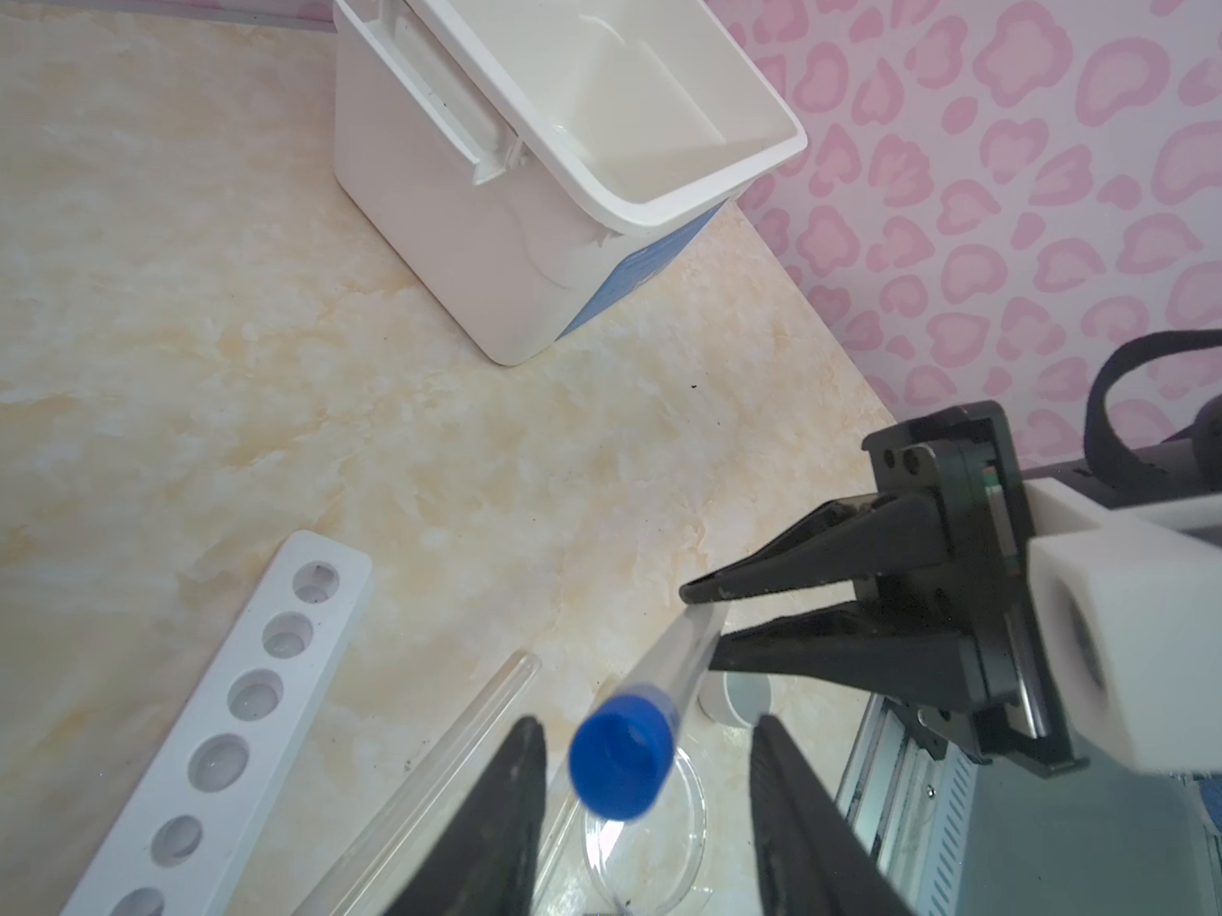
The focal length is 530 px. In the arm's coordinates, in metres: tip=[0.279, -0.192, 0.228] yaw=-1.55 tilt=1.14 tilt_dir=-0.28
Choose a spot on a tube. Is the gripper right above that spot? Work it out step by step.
Tube: at (625, 737)
Spot straight below the gripper: (639, 748)
Gap right in the picture ≈ -0.007 m
Gap up in the picture ≈ 0.000 m
Picture right, in the arm's axes = (cos(yaw), sin(yaw)) = (cos(-1.55), sin(-1.55)) = (0.021, -1.000)
Picture up, in the arm's axes = (-sin(yaw), cos(yaw)) = (1.000, 0.021)
Move = gap right × picture right + gap up × picture up = -0.007 × (0.021, -1.000) + 0.000 × (1.000, 0.021) = (0.000, 0.007) m
Target = tip + move = (0.279, -0.192) + (0.000, 0.007) = (0.279, -0.185) m
Length of the move = √(0.000² + 0.007²) = 0.007 m
Lined up (within 0.02 m)? 0.007 < 0.02, so yes
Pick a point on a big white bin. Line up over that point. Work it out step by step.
Big white bin: at (536, 205)
Spot straight below the gripper: (639, 748)
Gap right in the picture ≈ -0.011 m
Gap up in the picture ≈ 0.243 m
Picture right, in the arm's axes = (cos(yaw), sin(yaw)) = (cos(-1.55), sin(-1.55)) = (0.021, -1.000)
Picture up, in the arm's axes = (-sin(yaw), cos(yaw)) = (1.000, 0.021)
Move = gap right × picture right + gap up × picture up = -0.011 × (0.021, -1.000) + 0.243 × (1.000, 0.021) = (0.243, 0.016) m
Target = tip + move = (0.279, -0.192) + (0.243, 0.016) = (0.522, -0.176) m
Length of the move = √(0.243² + 0.016²) = 0.244 m
Already lined up (within 0.02 m)? 0.244 ≥ 0.02, so no
